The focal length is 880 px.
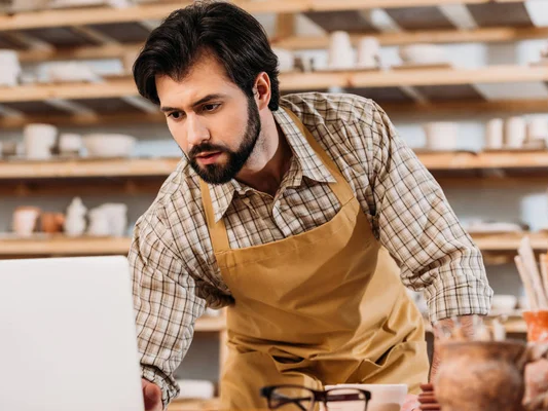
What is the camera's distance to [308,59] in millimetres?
3590

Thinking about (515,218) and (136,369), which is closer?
(136,369)

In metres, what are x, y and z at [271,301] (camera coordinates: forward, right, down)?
(1.89, 0.00, 0.21)

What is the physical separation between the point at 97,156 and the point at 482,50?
5.58ft

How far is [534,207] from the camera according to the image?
11.9 ft

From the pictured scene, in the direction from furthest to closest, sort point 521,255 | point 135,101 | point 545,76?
point 135,101 → point 545,76 → point 521,255

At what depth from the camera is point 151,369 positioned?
1.74 meters

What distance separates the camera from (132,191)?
412 centimetres

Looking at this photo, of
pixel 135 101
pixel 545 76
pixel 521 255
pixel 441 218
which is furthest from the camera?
pixel 135 101

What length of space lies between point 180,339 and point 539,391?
0.95m

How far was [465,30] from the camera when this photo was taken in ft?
12.2

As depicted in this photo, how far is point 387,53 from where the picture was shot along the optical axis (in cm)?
384

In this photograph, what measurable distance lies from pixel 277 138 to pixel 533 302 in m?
0.94

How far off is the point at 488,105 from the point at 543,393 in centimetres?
283

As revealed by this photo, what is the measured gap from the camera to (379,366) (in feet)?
6.24

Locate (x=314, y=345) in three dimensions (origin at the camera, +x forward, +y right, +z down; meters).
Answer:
(1.93, 0.09, 0.31)

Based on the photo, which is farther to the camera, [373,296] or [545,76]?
[545,76]

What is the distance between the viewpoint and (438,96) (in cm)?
369

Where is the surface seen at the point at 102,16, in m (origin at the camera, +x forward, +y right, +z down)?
(3.83, -0.75, -0.82)

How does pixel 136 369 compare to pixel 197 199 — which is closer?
pixel 136 369

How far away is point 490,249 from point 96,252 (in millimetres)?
1665

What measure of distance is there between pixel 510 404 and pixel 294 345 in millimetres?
978

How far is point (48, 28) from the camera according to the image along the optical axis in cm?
400
